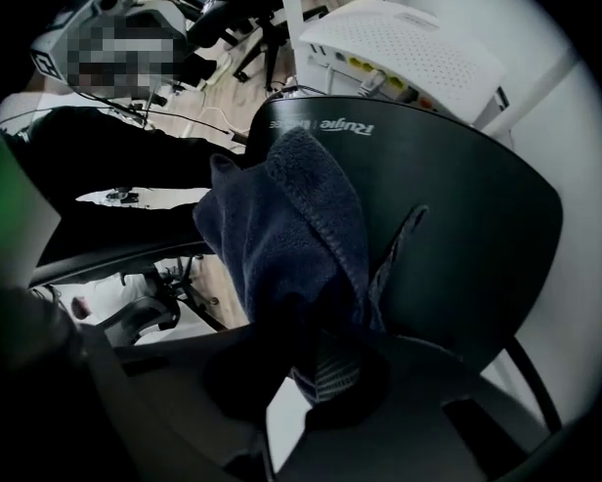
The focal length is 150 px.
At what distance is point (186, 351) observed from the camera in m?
0.043

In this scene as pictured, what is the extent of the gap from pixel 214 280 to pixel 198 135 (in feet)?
3.765

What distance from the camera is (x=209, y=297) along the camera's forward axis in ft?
3.554

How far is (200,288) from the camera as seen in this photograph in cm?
114.0

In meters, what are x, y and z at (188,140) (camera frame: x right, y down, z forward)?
(-0.327, -0.294, 0.318)

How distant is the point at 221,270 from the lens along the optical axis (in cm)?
93.1

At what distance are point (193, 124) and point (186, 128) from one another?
0.471 feet

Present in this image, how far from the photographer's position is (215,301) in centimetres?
102.7

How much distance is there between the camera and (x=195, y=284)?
117.2 centimetres

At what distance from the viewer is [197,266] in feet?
3.600

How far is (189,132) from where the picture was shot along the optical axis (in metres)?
0.948

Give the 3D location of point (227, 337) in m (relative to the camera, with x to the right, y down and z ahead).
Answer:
(-0.036, 0.047, 0.060)

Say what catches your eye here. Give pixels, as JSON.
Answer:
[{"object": "black router", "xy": [465, 220]}, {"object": "dark blue cloth", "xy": [290, 214]}]
